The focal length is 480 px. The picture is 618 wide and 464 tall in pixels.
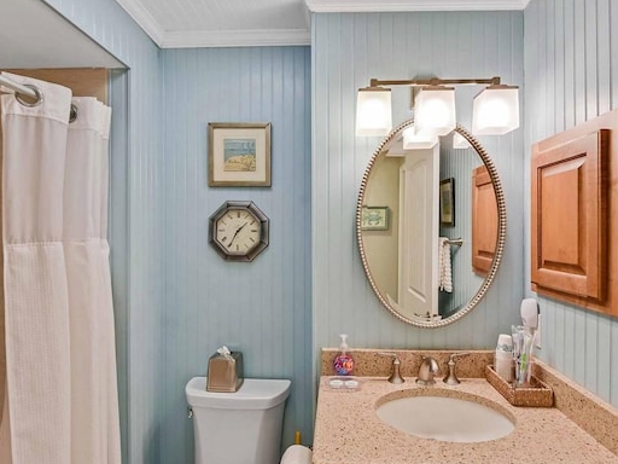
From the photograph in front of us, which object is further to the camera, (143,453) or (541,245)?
(143,453)

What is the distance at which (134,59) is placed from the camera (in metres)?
1.96

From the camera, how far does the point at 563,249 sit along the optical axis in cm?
151

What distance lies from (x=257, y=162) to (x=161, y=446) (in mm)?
1425

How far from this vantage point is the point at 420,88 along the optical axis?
184 cm

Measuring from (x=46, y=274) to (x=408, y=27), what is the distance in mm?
1601

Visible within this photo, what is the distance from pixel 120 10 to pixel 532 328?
6.36ft

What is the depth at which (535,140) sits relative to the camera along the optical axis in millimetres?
1786

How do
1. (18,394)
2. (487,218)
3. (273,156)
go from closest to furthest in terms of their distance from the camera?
(18,394)
(487,218)
(273,156)

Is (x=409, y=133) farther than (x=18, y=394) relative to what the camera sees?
Yes

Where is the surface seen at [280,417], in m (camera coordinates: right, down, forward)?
(-0.13, 0.83, 2.14)

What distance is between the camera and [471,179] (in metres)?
1.88

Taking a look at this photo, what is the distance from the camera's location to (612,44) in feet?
4.19

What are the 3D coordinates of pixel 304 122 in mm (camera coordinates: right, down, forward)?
(-19, -516, 2258)

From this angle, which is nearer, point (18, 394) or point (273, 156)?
point (18, 394)

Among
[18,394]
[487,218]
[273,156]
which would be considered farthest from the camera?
[273,156]

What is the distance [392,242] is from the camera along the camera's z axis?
1.89 meters

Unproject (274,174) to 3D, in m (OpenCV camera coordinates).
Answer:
(-0.16, -0.27, 2.27)

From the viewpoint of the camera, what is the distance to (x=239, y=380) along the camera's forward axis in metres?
2.14

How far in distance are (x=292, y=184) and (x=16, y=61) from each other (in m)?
1.21

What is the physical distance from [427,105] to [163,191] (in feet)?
4.23

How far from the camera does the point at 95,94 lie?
1.96 metres

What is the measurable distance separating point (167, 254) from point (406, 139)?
1232mm
